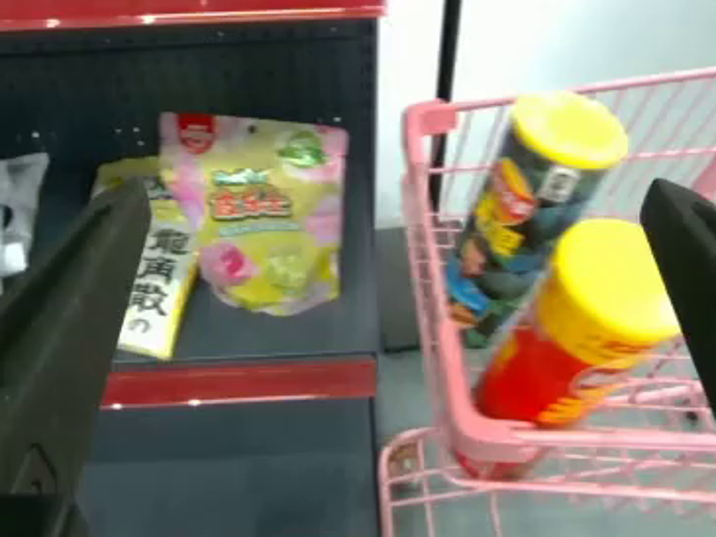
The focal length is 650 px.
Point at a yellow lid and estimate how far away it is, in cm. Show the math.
Position in the image: (565, 124)
Edge pixels: (512, 109), (626, 147)
Apparent size = √((626 - 512)² + (147 - 109)²) = 120 px
Actual size ≈ 7.0 cm
Distance = focal length × actual size / apparent size = 650 × 7.0 / 120 = 37.9 cm
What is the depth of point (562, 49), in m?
1.99
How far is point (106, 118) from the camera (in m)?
0.77
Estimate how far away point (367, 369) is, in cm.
64.1
